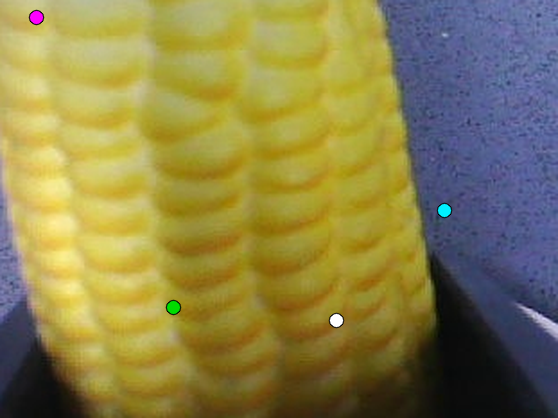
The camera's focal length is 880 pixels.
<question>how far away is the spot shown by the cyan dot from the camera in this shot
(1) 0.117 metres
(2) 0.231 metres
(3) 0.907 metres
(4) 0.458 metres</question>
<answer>4</answer>
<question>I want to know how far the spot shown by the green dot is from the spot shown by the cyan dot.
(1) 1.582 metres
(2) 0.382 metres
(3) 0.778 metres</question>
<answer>2</answer>
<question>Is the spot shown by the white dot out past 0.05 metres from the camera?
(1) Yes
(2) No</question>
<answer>1</answer>
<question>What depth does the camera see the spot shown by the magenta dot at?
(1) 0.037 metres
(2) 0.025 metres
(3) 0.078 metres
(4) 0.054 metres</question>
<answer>3</answer>
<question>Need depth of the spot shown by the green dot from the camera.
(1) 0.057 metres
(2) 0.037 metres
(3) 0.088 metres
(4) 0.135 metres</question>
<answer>3</answer>
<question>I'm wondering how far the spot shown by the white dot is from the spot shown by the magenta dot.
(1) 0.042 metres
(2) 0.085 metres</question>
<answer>1</answer>
